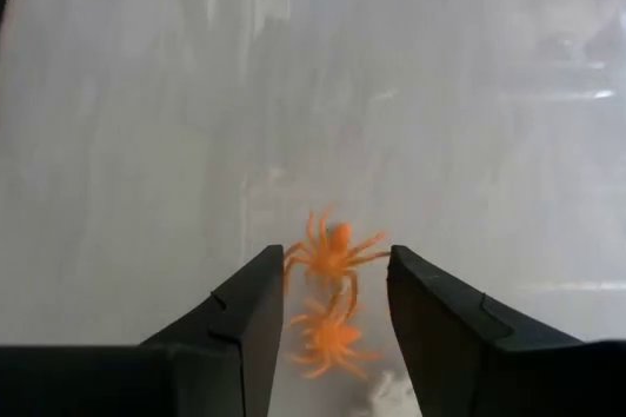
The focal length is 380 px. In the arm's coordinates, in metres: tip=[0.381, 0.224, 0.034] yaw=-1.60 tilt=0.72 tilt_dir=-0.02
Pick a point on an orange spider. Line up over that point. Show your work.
Orange spider: at (333, 243)
Going straight down, the gripper lands at: (334, 289)
Gap right in the image: about 0.000 m
Gap up in the image: about 0.018 m
Image right, in the arm's axes = (cos(yaw), sin(yaw)) = (cos(-1.60), sin(-1.60)) = (-0.029, -1.000)
Image up, in the arm's axes = (-sin(yaw), cos(yaw)) = (1.000, -0.029)
Move = gap right * image right + gap up * image up = 0.000 * (-0.029, -1.000) + 0.018 * (1.000, -0.029) = (0.018, -0.001) m
New position = tip + move = (0.381, 0.224) + (0.018, -0.001) = (0.399, 0.223) m
Length of the move = sqrt(0.018^2 + (-0.001)^2) = 0.018 m
Lined up to begin with (within 0.02 m)? 0.018 < 0.02, so yes
